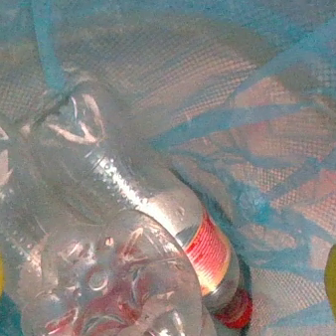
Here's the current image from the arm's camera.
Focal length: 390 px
Tell me the up/down offset of the bin at pixel (306, 2) relative to the end effector's line of sight in the wrist image. Use cm.
up: 4.4
Which way to the bin at pixel (306, 2) from the tool tip, left or right?
right
how far ahead along the gripper direction is the bin at pixel (306, 2)
Use cm. Just the number.
9.5
